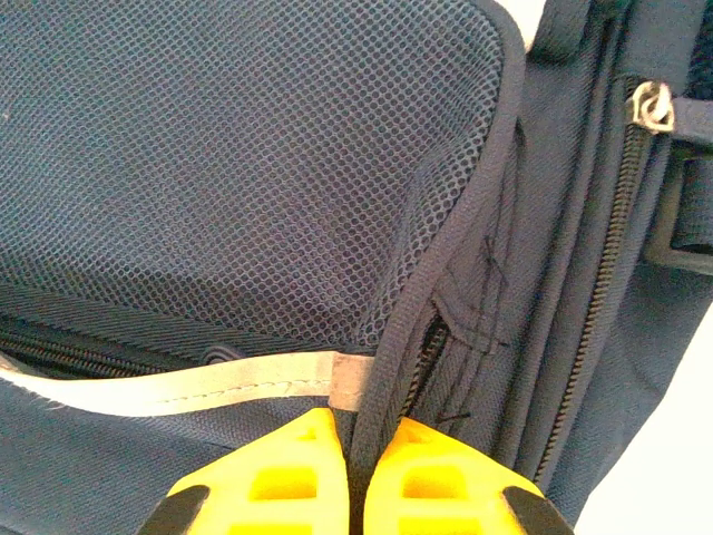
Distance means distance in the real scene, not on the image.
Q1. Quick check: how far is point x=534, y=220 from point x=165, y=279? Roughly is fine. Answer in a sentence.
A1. The actual distance between point x=534, y=220 and point x=165, y=279 is close to 4in.

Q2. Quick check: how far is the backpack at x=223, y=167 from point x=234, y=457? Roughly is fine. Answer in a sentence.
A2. The actual distance between the backpack at x=223, y=167 and point x=234, y=457 is close to 3in.

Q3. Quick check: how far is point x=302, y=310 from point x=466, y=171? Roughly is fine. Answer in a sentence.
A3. The actual distance between point x=302, y=310 and point x=466, y=171 is close to 2in.

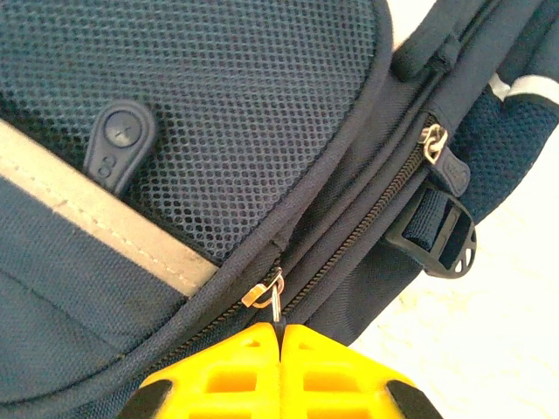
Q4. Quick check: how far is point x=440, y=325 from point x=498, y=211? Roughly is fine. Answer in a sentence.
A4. The actual distance between point x=440, y=325 and point x=498, y=211 is close to 3in.

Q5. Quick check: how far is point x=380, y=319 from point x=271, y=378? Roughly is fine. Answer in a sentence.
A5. The actual distance between point x=380, y=319 and point x=271, y=378 is close to 5in.

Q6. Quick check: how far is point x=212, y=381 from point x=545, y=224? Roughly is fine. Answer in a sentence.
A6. The actual distance between point x=212, y=381 and point x=545, y=224 is close to 9in.

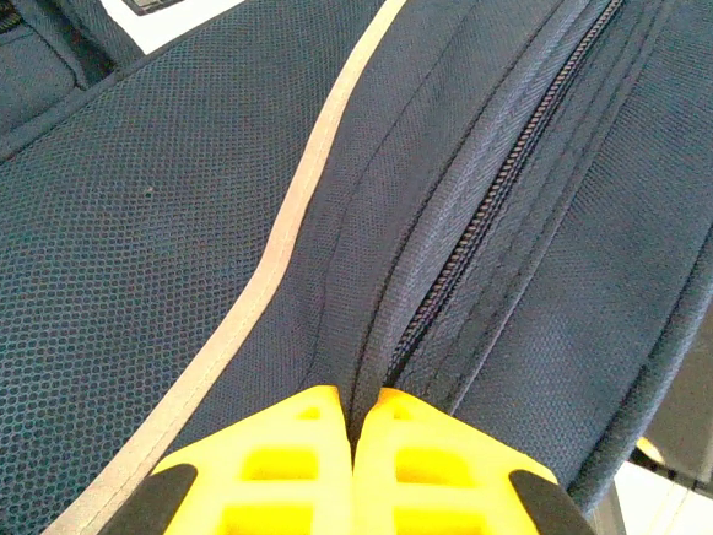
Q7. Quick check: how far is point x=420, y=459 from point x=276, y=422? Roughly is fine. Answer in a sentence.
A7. The actual distance between point x=420, y=459 and point x=276, y=422 is close to 1in.

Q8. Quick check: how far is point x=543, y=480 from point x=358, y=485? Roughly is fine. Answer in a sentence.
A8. The actual distance between point x=543, y=480 and point x=358, y=485 is close to 1in.

